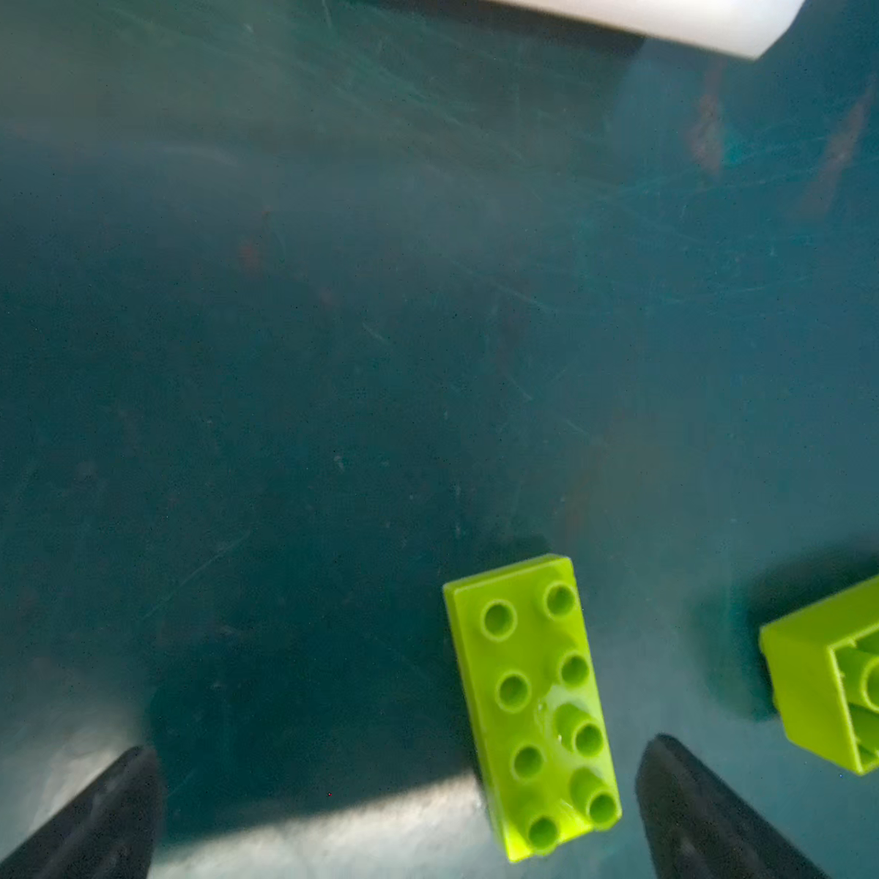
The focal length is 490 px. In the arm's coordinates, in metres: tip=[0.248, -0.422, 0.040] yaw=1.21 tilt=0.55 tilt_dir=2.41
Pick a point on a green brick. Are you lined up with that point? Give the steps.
Green brick: at (512, 609)
Spot straight below the gripper: (364, 712)
Error right in the picture: about 0.033 m
Error up in the picture: about 0.024 m
Picture right, in the arm's axes = (cos(yaw), sin(yaw)) = (cos(1.21), sin(1.21)) = (0.353, 0.936)
Picture up, in the arm's axes = (-sin(yaw), cos(yaw)) = (-0.936, 0.353)
Move = error right * picture right + error up * picture up = 0.033 * (0.353, 0.936) + 0.024 * (-0.936, 0.353) = (-0.011, 0.039) m
Goal = tip + move = (0.248, -0.422) + (-0.011, 0.039) = (0.237, -0.383) m
Distance to move = sqrt((-0.011)^2 + 0.039^2) = 0.041 m
Lined up (within 0.02 m)? 0.041 >= 0.02, so no
